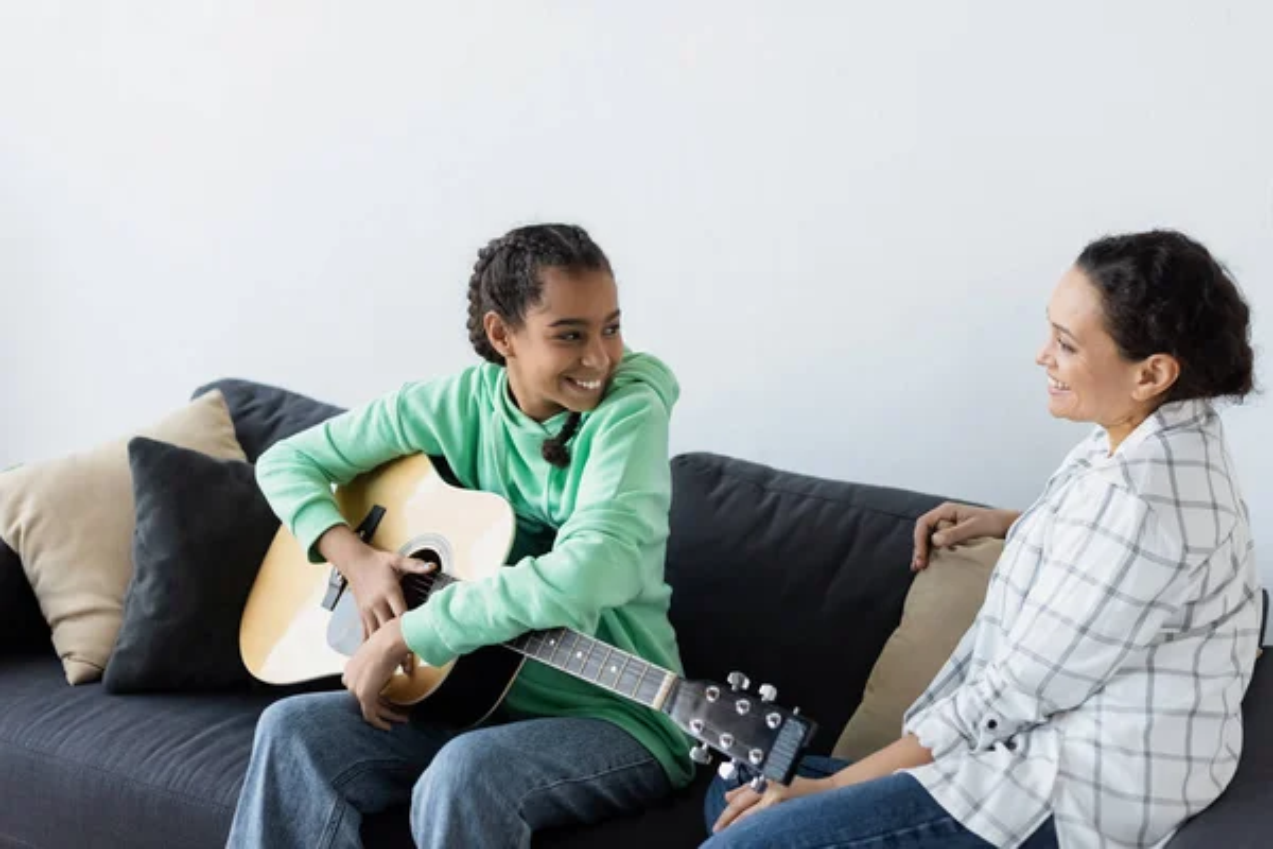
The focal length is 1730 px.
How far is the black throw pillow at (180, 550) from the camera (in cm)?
264.1
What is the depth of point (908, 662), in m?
2.266
